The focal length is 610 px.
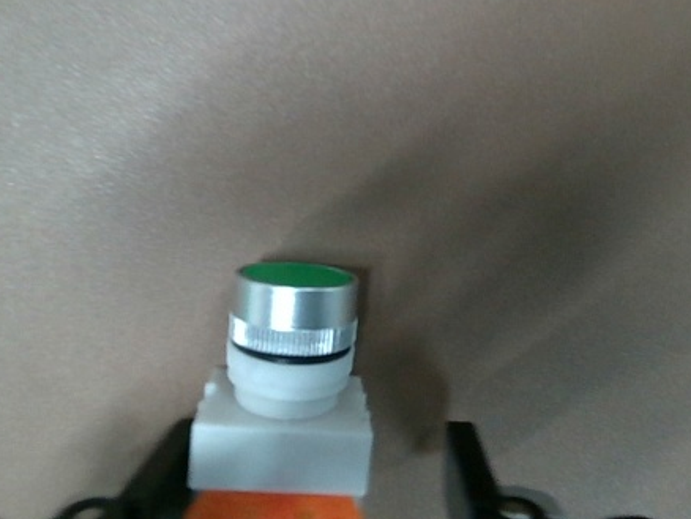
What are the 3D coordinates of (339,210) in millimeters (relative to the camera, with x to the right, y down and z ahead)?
(-1, -12, 147)

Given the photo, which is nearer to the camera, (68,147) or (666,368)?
(68,147)

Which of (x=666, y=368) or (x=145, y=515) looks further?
(x=666, y=368)

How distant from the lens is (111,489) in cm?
15.7

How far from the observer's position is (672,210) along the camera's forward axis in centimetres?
15.4

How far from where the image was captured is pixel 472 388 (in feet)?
0.523

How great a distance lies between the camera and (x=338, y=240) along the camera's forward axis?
0.148m

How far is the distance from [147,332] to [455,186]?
0.082 m

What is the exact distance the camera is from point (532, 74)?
0.143m

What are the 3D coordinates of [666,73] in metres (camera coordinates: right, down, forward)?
(0.080, -0.046, 0.146)

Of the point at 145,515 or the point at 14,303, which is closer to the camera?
the point at 145,515

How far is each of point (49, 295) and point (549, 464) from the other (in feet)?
0.440

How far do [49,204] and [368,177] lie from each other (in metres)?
0.074

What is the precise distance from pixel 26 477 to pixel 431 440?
10.1 centimetres

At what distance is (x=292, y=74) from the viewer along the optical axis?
0.457 ft

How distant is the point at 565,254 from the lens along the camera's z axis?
0.154 m

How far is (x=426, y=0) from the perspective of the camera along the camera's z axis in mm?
138

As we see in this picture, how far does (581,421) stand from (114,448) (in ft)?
0.395

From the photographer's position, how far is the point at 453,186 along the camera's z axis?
0.485ft

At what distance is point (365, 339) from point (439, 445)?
0.116 feet

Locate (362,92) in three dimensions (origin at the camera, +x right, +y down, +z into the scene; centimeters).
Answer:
(0.4, -3.9, 14.1)
